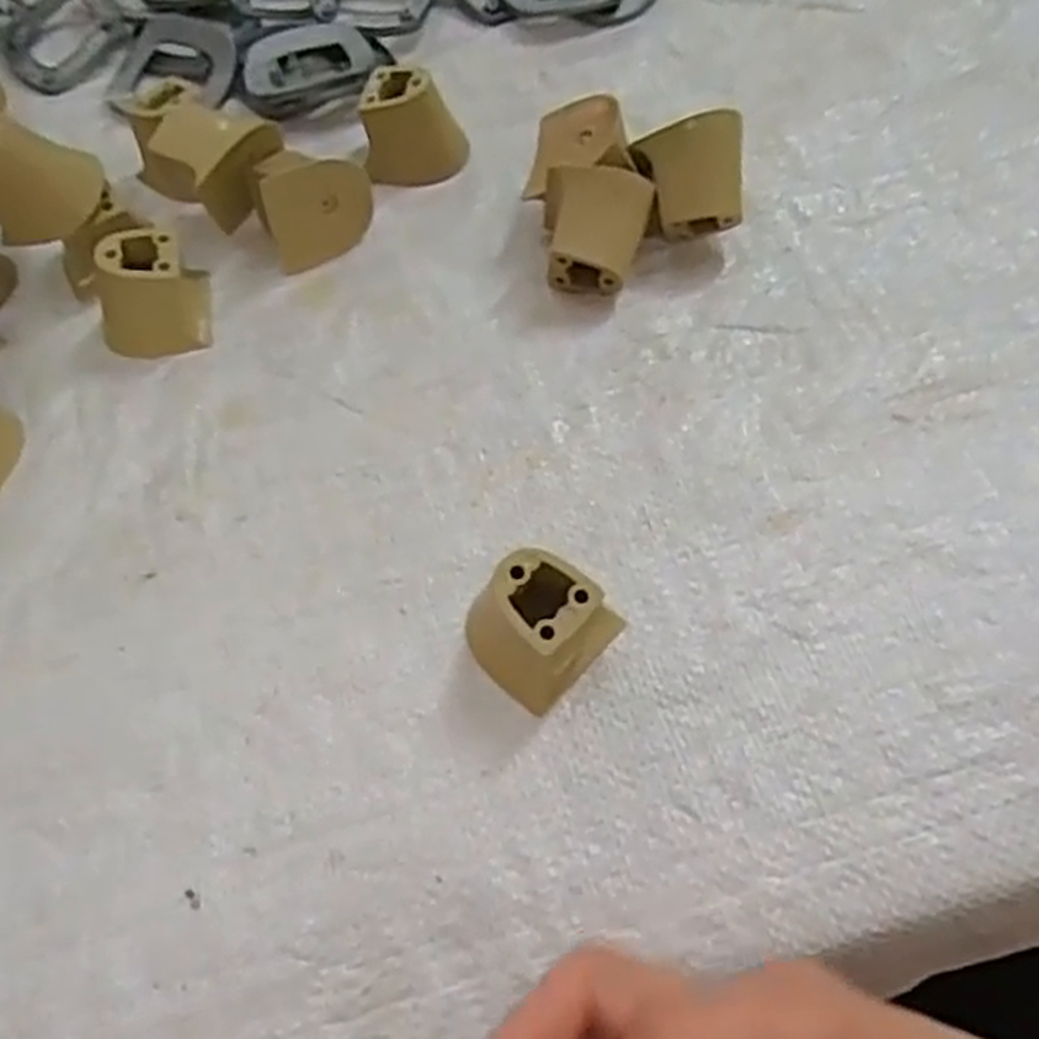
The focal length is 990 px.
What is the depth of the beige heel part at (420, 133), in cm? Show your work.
Edges: (413, 65), (413, 186)
Actual size ≈ 5.3 cm
Size in pixels = 186 - 65 = 121 px
Distance from the camera = focal length × actual size / size in pixels = 990 × 5.3 / 121 = 43.4 cm
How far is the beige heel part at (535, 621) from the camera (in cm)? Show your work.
Edges: (583, 573), (488, 676)
Actual size ≈ 4.5 cm
Size in pixels = √((583 - 488)² + (676 - 573)²) = 140 px
Distance from the camera = focal length × actual size / size in pixels = 990 × 4.5 / 140 = 31.8 cm
